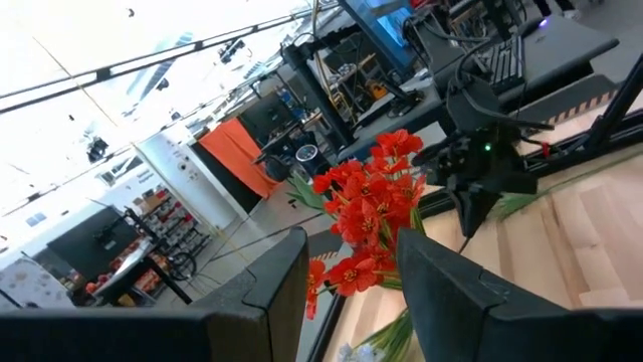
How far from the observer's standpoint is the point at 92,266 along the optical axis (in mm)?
2729

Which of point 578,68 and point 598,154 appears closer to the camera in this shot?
point 598,154

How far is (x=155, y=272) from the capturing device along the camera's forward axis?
125.31 inches

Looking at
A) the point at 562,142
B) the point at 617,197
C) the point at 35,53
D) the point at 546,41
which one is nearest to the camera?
the point at 617,197

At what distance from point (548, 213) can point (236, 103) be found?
5.67 m

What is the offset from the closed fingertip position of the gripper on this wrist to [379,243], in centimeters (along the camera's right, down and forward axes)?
(3.6, 3.1, 16.4)

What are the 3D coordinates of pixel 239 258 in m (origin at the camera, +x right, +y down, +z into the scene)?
(-1.119, 0.987, 4.288)

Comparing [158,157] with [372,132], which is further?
[158,157]

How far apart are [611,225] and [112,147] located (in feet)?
18.94

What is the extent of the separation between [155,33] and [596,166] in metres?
3.89

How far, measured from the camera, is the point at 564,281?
41.8 centimetres

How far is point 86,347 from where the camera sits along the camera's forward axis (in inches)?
1.42

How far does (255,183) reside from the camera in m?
5.84

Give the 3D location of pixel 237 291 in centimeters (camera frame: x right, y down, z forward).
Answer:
(-1.7, 2.1, 6.5)

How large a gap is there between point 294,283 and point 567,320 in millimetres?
54

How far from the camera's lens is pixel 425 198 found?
79.3 cm

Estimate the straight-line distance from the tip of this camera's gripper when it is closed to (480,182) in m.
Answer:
0.39

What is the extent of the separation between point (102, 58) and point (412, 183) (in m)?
3.59

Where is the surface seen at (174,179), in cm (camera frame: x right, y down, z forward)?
(-253.0, -7.6, 546.4)

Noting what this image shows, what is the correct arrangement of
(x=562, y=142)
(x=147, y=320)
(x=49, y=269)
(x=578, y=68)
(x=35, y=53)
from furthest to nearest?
(x=49, y=269) → (x=35, y=53) → (x=578, y=68) → (x=562, y=142) → (x=147, y=320)

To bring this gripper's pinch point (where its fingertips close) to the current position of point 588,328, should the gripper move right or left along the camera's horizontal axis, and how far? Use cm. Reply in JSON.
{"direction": "right", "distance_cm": 2.1}

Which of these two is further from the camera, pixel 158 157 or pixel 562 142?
pixel 158 157

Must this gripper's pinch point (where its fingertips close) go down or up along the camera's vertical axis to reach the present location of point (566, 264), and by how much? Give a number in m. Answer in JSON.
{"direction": "down", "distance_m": 0.090}

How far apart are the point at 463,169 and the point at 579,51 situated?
0.63 meters

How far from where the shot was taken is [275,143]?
14.564 ft

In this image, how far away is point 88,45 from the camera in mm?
2897

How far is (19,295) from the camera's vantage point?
3.24m
